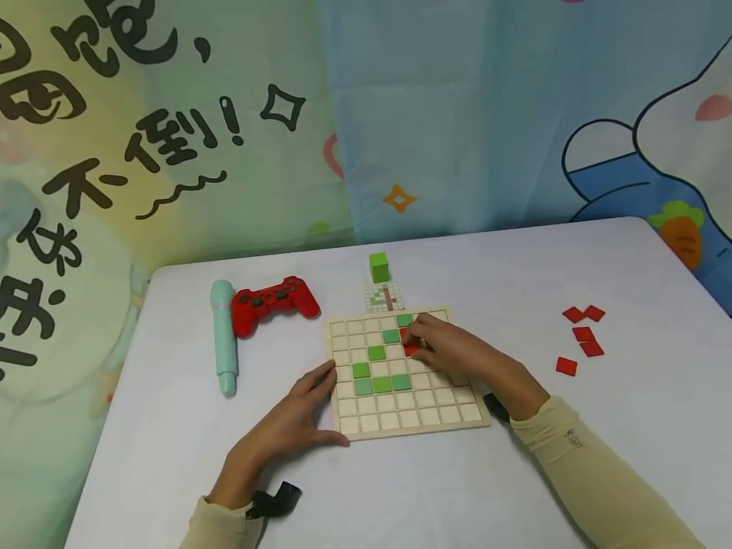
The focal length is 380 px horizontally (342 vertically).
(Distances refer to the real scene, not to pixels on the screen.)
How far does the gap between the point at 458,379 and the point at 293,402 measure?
24.8 cm

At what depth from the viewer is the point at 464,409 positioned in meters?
0.558

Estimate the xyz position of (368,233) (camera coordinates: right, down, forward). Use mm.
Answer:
(4, -96, 795)

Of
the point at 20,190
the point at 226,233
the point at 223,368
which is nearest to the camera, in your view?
the point at 20,190

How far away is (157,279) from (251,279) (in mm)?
201

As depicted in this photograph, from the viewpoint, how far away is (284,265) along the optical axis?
73.3cm

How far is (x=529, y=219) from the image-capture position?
2.708ft

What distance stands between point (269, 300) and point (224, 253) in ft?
0.756

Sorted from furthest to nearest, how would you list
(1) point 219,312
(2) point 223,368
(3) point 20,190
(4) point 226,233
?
(4) point 226,233 > (1) point 219,312 > (2) point 223,368 > (3) point 20,190

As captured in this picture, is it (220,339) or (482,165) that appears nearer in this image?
(220,339)

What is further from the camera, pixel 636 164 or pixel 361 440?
pixel 636 164

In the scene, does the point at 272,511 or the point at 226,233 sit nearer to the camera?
the point at 272,511

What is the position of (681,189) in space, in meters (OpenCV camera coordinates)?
(0.532, -0.161, 0.693)

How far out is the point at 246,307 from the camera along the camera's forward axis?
63.6 centimetres

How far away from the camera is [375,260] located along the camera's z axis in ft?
2.198

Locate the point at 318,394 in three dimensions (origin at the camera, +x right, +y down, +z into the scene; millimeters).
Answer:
(-70, 195, 543)

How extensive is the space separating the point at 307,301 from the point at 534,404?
1.225 feet

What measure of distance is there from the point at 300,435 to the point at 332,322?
221 millimetres

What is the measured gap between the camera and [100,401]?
55.4 cm

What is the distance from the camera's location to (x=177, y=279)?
71.2 cm

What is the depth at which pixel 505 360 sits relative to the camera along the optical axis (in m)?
0.502

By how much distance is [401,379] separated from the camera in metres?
0.586

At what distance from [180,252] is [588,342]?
2.479ft
